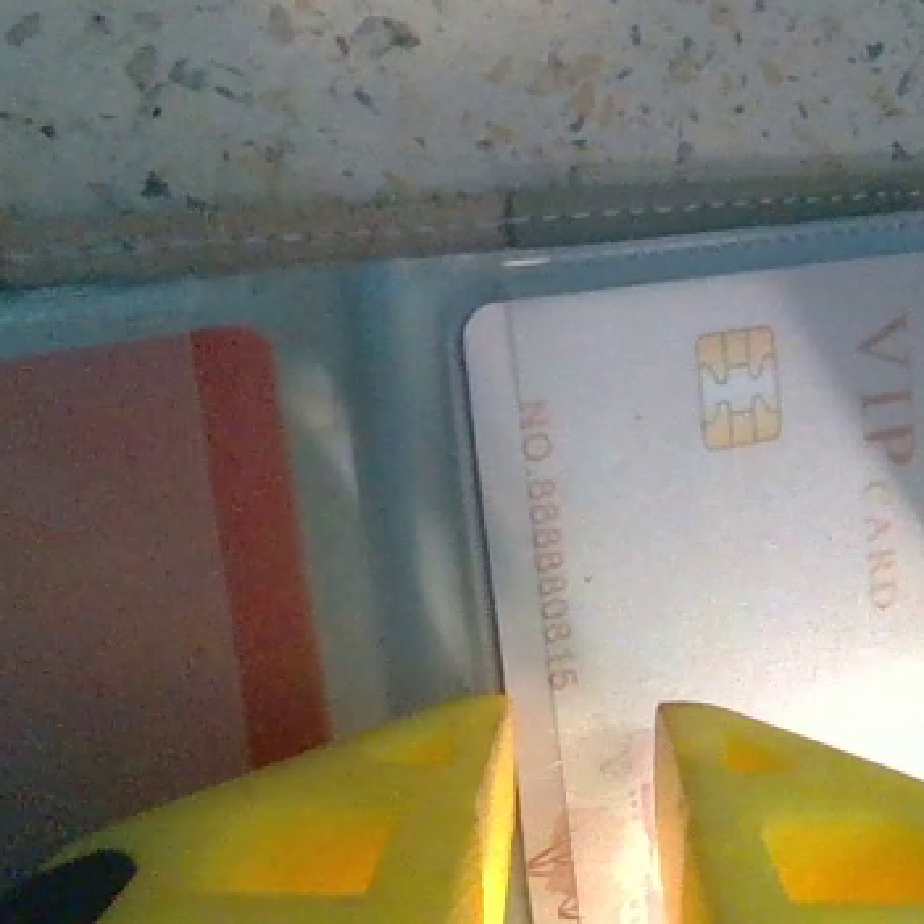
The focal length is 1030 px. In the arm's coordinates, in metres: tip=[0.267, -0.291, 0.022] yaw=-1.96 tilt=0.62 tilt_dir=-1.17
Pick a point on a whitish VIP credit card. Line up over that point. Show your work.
Whitish VIP credit card: pixel (780, 514)
Spot straight below the gripper: (560, 738)
Offset right in the picture ≈ 0.024 m
Offset up in the picture ≈ 0.021 m
Picture right, in the arm's axes = (cos(yaw), sin(yaw)) = (cos(-1.96), sin(-1.96)) = (-0.379, -0.925)
Picture up, in the arm's axes = (-sin(yaw), cos(yaw)) = (0.925, -0.379)
Move = offset right × picture right + offset up × picture up = 0.024 × (-0.379, -0.925) + 0.021 × (0.925, -0.379) = (0.010, -0.030) m
Goal = tip + move = (0.267, -0.291) + (0.010, -0.030) = (0.277, -0.321) m
Distance to move = √(0.010² + (-0.030)²) = 0.032 m
Lined up before the move (within 0.02 m)? 0.032 ≥ 0.02, so no
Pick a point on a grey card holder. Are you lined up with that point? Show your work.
Grey card holder: pixel (256, 235)
Spot straight below the gripper: (560, 738)
Offset right in the picture ≈ -0.027 m
Offset up in the picture ≈ 0.047 m
Picture right, in the arm's axes = (cos(yaw), sin(yaw)) = (cos(-1.96), sin(-1.96)) = (-0.379, -0.925)
Picture up, in the arm's axes = (-sin(yaw), cos(yaw)) = (0.925, -0.379)
Move = offset right × picture right + offset up × picture up = -0.027 × (-0.379, -0.925) + 0.047 × (0.925, -0.379) = (0.054, 0.007) m
Goal = tip + move = (0.267, -0.291) + (0.054, 0.007) = (0.321, -0.284) m
Distance to move = √(0.054² + 0.007²) = 0.054 m
Lined up (within 0.02 m)? 0.054 ≥ 0.02, so no
